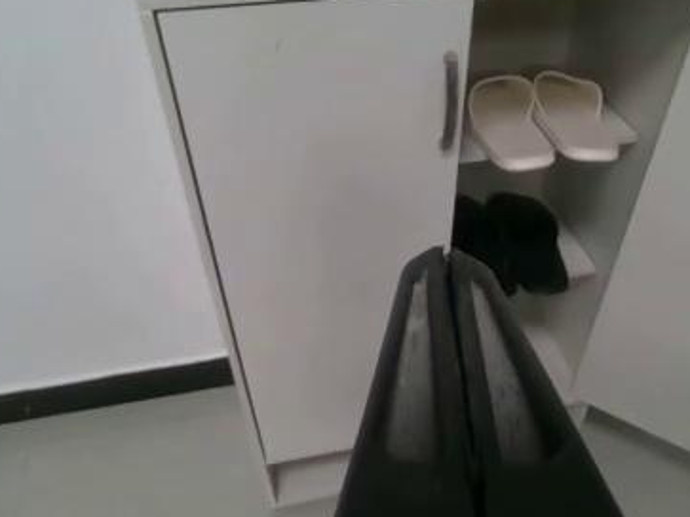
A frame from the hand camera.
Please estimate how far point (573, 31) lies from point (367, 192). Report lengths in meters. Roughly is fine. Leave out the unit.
0.49
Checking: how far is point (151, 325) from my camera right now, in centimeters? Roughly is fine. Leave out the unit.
116
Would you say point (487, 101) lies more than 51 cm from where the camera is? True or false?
true
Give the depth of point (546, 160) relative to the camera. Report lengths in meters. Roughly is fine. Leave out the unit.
0.72
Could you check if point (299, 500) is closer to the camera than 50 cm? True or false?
false
